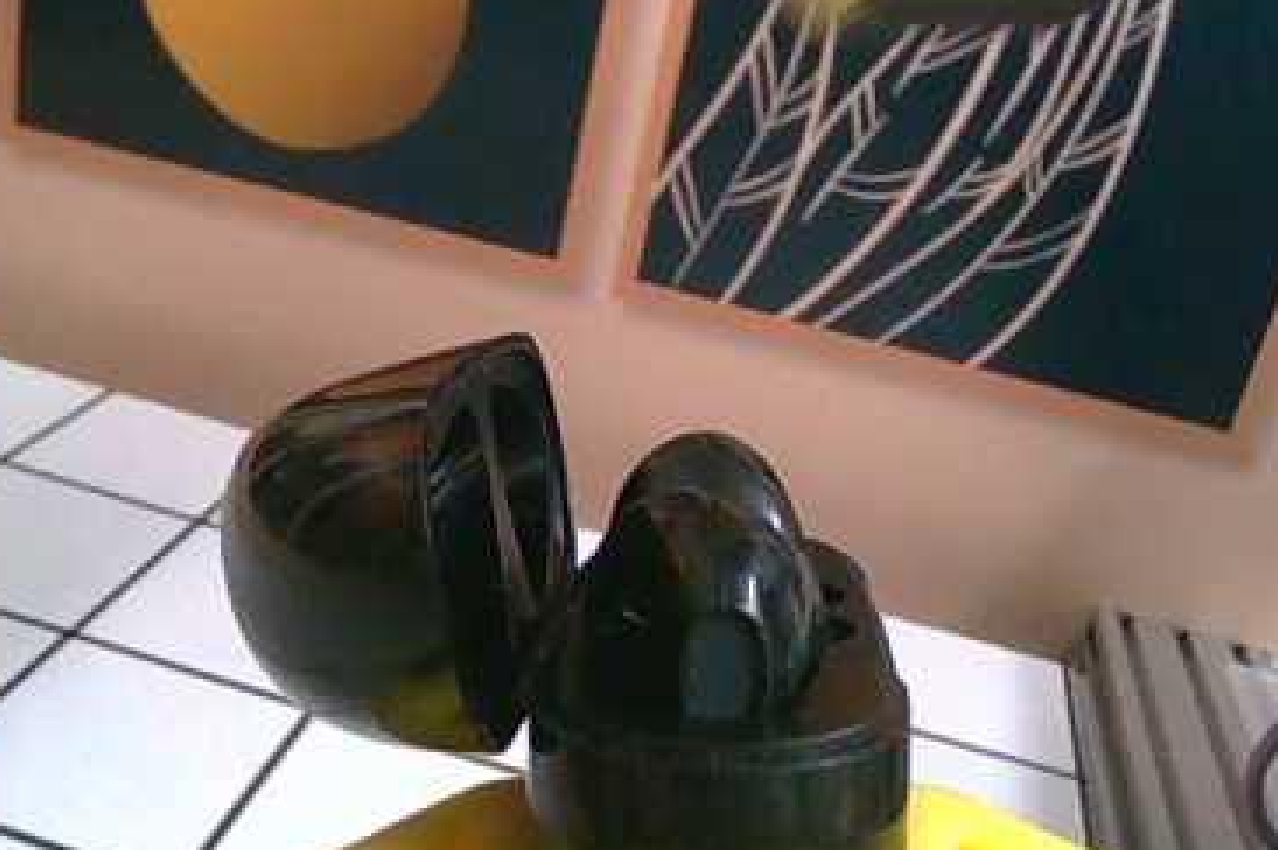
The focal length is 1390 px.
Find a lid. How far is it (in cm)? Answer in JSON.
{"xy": [393, 519], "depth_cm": 7.1}
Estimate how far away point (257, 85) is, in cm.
71.6
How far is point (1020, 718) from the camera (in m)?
0.613
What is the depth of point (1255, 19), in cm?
62.4
